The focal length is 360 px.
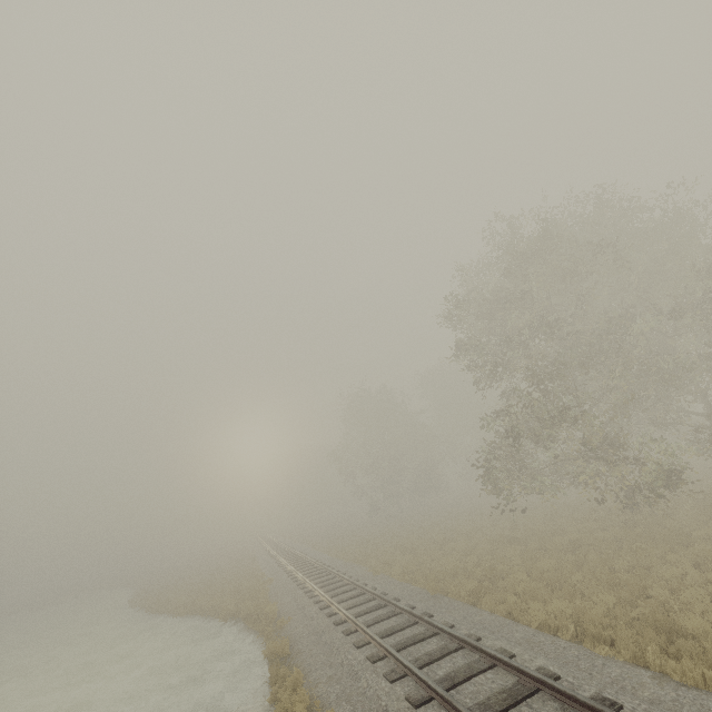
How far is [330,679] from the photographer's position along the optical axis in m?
9.03

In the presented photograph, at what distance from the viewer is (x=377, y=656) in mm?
9094

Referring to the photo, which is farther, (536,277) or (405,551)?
(405,551)

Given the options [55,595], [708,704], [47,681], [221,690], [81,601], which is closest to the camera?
[708,704]

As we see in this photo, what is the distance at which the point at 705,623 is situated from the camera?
7297mm

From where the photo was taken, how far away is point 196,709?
424 inches

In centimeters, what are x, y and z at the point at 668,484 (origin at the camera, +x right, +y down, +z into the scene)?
(1214, 500, 1385)

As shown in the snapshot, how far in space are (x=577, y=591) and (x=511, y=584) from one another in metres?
2.05

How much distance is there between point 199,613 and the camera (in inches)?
853

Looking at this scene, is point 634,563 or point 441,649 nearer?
point 441,649

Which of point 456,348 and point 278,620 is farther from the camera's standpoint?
point 456,348

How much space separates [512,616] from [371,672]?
5.03 m

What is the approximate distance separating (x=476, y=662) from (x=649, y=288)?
65.6 ft

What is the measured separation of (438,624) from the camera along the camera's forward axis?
962cm

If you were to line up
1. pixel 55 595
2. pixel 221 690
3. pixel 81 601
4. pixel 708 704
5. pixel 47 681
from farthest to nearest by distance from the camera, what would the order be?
pixel 55 595 → pixel 81 601 → pixel 47 681 → pixel 221 690 → pixel 708 704

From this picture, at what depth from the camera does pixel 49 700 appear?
49.9ft

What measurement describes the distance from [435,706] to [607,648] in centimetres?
383
